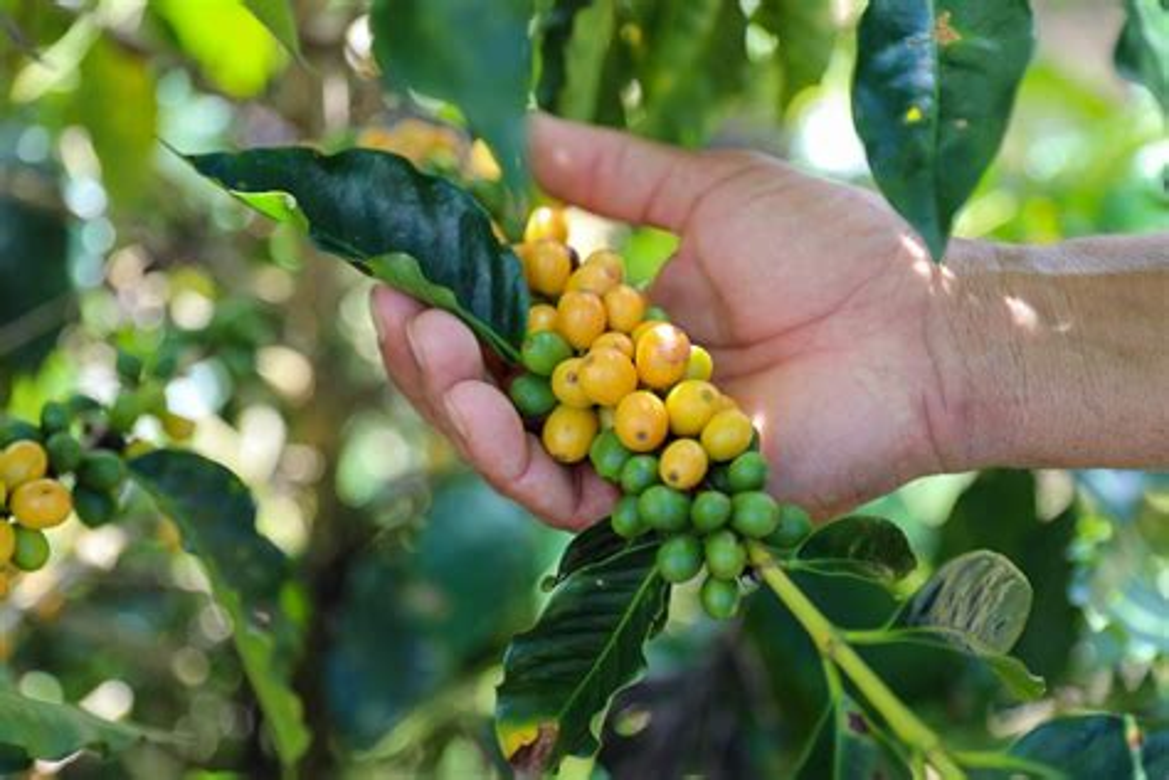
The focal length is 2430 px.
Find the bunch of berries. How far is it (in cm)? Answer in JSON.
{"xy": [639, 415], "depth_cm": 62.3}
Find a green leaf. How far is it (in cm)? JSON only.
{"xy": [388, 228], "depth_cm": 63.1}
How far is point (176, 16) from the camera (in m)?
0.818
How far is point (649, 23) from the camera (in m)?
0.717
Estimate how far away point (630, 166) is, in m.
0.751
